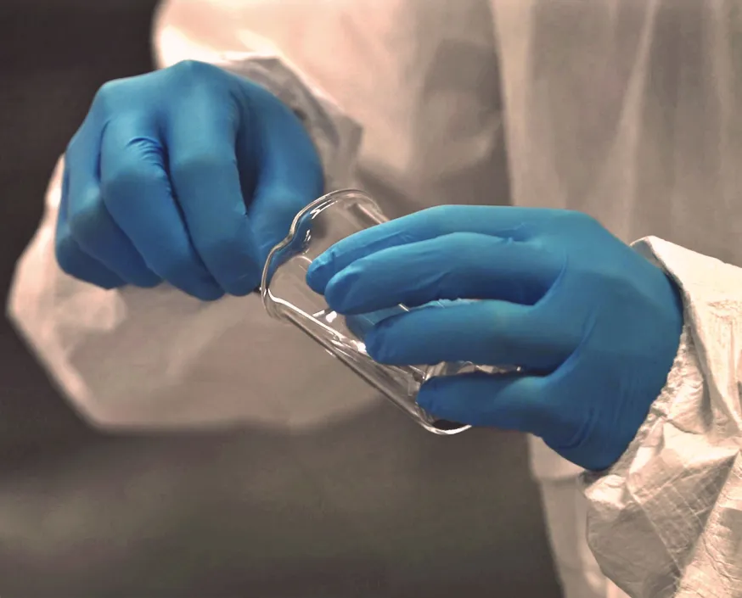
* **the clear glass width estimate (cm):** 6.2
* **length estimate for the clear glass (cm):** 11.5
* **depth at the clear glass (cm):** 45.7
